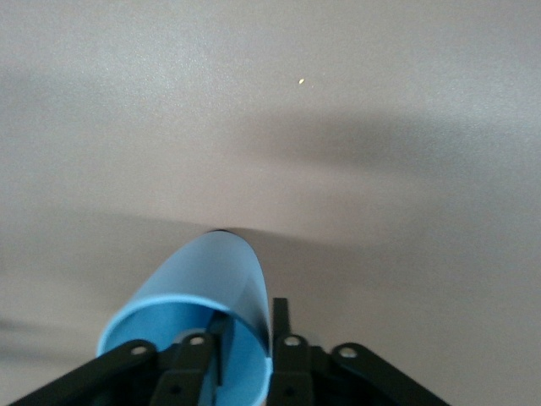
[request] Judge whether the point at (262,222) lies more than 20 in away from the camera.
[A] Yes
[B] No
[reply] B
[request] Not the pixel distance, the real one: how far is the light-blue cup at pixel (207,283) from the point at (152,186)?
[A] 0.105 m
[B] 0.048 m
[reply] A
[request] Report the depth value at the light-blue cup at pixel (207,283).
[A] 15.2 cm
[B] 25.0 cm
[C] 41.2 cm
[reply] A
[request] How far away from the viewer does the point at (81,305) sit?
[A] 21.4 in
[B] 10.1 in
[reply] B
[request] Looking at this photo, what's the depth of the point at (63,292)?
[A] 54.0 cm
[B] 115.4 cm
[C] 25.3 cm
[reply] C
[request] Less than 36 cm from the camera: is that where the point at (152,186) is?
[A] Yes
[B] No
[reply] A
